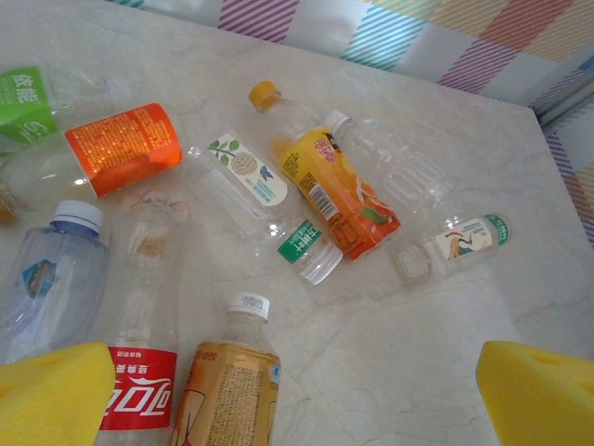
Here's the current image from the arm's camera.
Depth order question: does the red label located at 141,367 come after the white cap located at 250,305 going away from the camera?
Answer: no
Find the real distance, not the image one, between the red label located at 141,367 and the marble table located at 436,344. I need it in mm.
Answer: 288 mm
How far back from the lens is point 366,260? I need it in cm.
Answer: 38.5 cm
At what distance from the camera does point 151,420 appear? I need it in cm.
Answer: 21.6 cm
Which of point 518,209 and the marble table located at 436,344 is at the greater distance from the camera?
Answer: point 518,209
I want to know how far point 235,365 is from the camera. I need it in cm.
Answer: 24.1 cm
